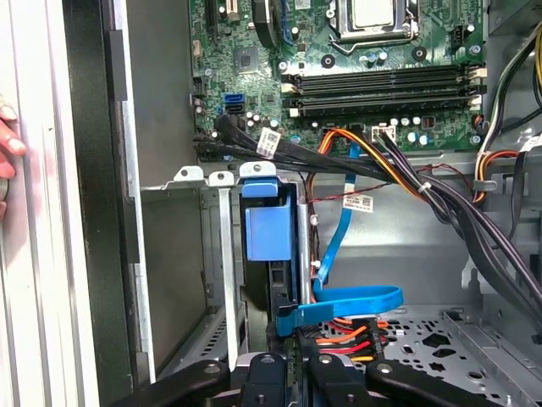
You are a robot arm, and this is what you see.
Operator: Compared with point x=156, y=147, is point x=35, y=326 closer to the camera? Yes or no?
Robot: no
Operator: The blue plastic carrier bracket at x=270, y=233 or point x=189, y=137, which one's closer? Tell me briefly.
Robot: It looks like the blue plastic carrier bracket at x=270, y=233 is nearer.
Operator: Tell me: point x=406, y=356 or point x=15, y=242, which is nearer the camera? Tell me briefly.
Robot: It looks like point x=406, y=356 is nearer.
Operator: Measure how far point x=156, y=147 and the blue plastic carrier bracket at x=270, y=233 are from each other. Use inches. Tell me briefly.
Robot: Looks like 4.1 in.
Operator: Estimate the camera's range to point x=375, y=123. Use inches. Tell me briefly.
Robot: Roughly 11.1 in.
